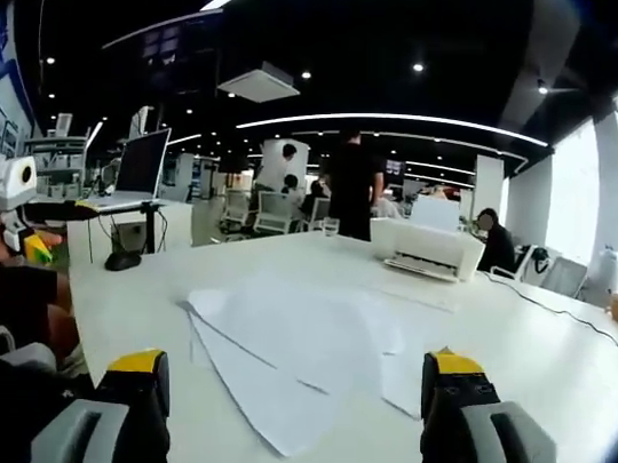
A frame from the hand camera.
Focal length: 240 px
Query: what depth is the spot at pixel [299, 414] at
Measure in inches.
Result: The spot at pixel [299, 414] is at a depth of 7.2 in.
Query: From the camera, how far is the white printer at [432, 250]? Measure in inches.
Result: Relative to the camera, the white printer at [432, 250] sits at a depth of 30.0 in.
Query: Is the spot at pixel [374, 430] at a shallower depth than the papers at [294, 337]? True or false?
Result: True.
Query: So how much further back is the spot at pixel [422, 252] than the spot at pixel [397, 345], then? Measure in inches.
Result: The distance from the camera to the spot at pixel [422, 252] minus the distance to the spot at pixel [397, 345] comes out to 18.2 in.
